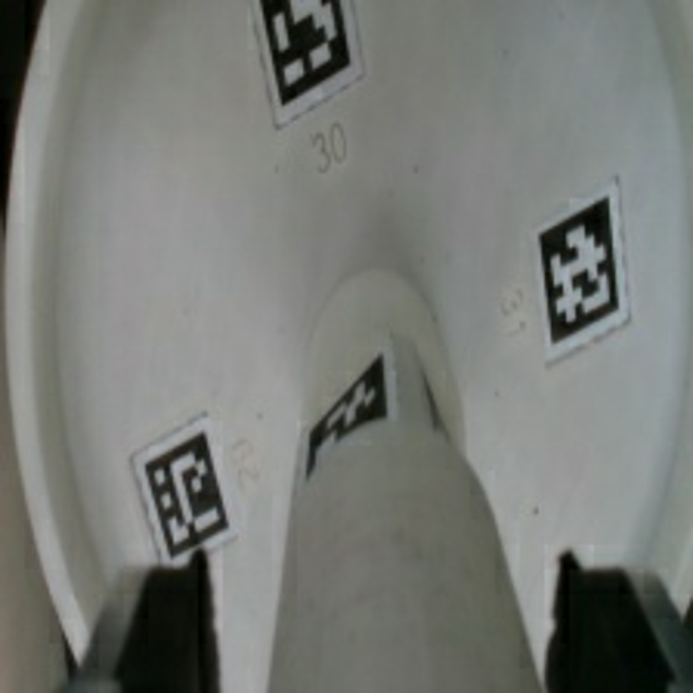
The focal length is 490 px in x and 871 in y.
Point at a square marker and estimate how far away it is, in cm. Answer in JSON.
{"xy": [307, 44], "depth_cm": 12.9}
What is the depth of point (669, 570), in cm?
14.7
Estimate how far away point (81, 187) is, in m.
0.135
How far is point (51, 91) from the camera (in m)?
0.121
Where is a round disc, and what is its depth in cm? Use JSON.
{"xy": [125, 295], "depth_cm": 14.0}
